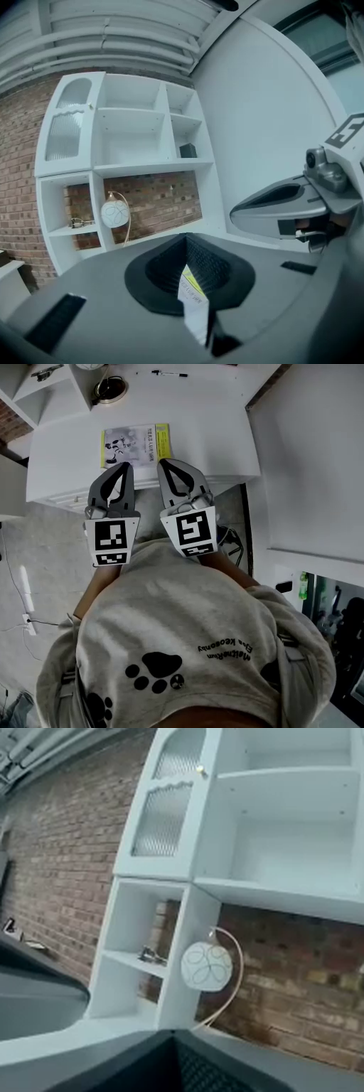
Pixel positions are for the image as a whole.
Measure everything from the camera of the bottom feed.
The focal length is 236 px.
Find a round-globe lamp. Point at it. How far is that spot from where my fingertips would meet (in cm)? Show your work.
Where the fingertips would meet: pixel (161, 1030), depth ≈ 10.7 cm
Round-globe lamp: pixel (208, 966), depth ≈ 54.0 cm
Ahead = object depth - fingertip depth = 54.0 - 10.7 = 43.3 cm
Right of the fingertips ≈ 8.2 cm
Down from the fingertips ≈ 5.7 cm
Straight-line distance = sqrt(ahead^2 + right^2 + down^2) = sqrt(43.3^2 + 8.2^2 + 5.7^2) = 44.4 cm
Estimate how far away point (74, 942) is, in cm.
131.7
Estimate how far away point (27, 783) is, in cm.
253.5
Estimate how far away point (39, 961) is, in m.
0.14
